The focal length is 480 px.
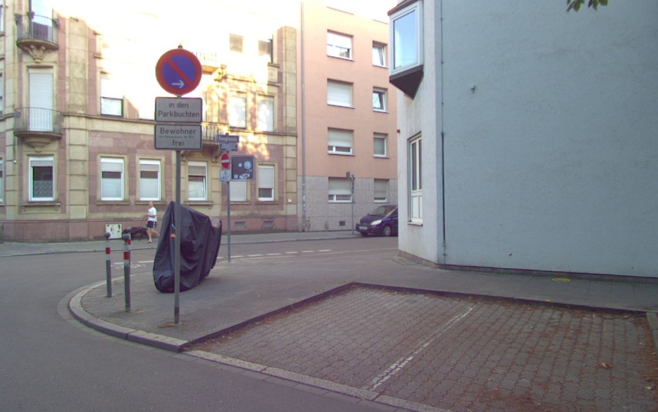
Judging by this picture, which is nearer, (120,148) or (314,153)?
(120,148)

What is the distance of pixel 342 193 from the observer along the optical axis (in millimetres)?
28304

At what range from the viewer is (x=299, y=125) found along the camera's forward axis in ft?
85.8

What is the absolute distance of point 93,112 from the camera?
1954 cm

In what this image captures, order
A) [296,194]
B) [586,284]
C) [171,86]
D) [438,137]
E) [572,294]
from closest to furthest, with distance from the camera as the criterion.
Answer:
[171,86]
[572,294]
[586,284]
[438,137]
[296,194]

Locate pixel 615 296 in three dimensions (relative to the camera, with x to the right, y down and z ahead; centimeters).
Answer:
(416, 128, 761)

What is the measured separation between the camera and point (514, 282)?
8842 millimetres

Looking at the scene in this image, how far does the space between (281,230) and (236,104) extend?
6.73 m

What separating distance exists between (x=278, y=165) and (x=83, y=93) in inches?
400

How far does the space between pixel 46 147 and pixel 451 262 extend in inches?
650

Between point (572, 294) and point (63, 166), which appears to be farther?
point (63, 166)

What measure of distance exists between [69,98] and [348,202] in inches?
621

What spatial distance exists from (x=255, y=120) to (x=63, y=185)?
972 cm

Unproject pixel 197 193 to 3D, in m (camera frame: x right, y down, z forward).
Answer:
(-6.28, -0.56, 22.70)

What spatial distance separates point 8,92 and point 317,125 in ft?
49.3

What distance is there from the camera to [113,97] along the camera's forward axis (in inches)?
794

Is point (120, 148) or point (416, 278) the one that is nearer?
point (416, 278)

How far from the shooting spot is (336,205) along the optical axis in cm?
2773

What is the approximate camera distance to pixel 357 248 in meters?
18.7

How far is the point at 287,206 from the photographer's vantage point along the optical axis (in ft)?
84.0

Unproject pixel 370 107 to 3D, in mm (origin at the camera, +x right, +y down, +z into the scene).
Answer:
(2427, -5749, 29416)

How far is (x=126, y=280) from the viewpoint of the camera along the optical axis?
9.38 metres

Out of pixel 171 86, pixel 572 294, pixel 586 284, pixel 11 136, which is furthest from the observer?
pixel 11 136
